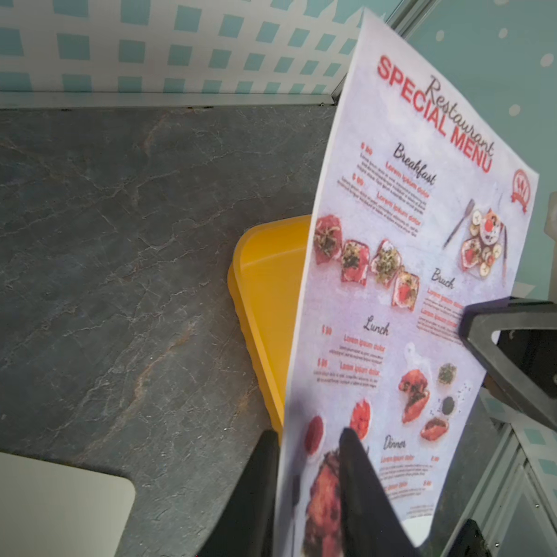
To reach the menu at (424, 207), how far do I go left or right, up or down, forward or back?
right: 0.049 metres; up: 0.052 metres; forward: 0.063 metres

Is the yellow tray at (269, 254) leftward or rightward of the gripper?
left

Give the along-axis distance from the fingertip plane to the yellow tray at (269, 254).
~0.333 metres

